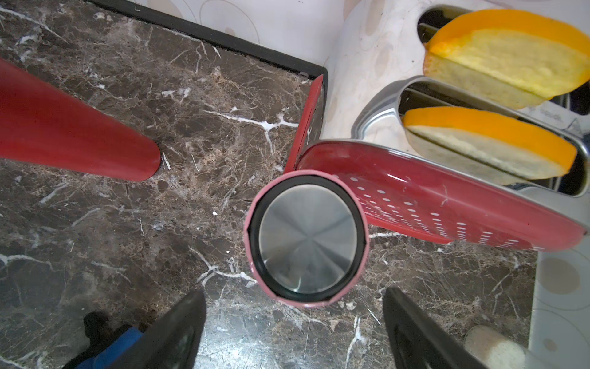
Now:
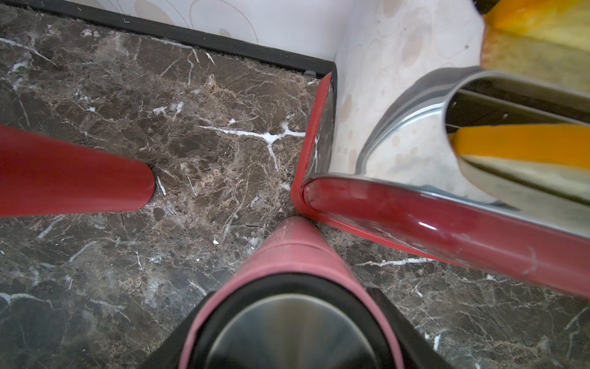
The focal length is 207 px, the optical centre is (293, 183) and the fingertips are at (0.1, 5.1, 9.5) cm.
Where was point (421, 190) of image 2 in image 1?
[385, 148]
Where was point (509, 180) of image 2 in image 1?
[434, 144]
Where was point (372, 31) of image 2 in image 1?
[356, 46]
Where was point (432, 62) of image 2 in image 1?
[393, 69]
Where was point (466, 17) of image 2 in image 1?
[414, 43]
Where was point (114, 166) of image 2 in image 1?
[124, 134]
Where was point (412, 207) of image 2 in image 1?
[380, 161]
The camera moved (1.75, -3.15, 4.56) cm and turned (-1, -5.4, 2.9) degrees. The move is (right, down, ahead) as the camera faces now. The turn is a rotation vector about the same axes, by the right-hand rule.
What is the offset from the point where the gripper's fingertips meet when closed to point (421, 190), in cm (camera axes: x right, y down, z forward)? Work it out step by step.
Same point in image 1: (385, 148)
Lens distortion: small, but non-square pixels can throw off triangulation
Depth ≈ 9.1 cm
Right of the camera = (x - centre x) × depth / focal length = (421 - 293) × 9.1 / 207 = 5.6 cm
Down from the camera = (y - centre y) × depth / focal length = (190 - 183) × 9.1 / 207 = 0.3 cm
From the fingertips = (right, down, depth) - fingertips = (5.6, 0.3, 9.1) - (0.1, 5.1, 9.5) = (5.5, -4.8, -0.4) cm
If I closed now, would that point be between the fingertips? no
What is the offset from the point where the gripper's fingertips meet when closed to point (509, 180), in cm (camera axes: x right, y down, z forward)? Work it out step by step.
Same point in image 1: (434, 144)
Lens distortion: small
With the camera's turn undone = (434, 144) rotated by (1, 5.4, -2.9) degrees = (463, 129)
Shift in y = 129 - 180 = -51 px
Pixels from centre = 129 - 183 = -54 px
Depth = (focal length × move down - pixels from centre × move ahead) / shift = (207 × (-3.15) - (-54) × 4.56) / (-51) = (-652.05 - (-246.24)) / (-51) = -405.81 / (-51) = 8.0 cm
Right of the camera = (x - centre x) × depth / focal length = (509 - 293) × 8.0 / 207 = 8.3 cm
Down from the camera = (y - centre y) × depth / focal length = (180 - 183) × 8.0 / 207 = -0.1 cm
From the fingertips = (right, down, depth) - fingertips = (8.3, -0.1, 8.0) - (0.1, 5.1, 9.5) = (8.2, -5.2, -1.5) cm
If I closed now, would that point be between the fingertips? no
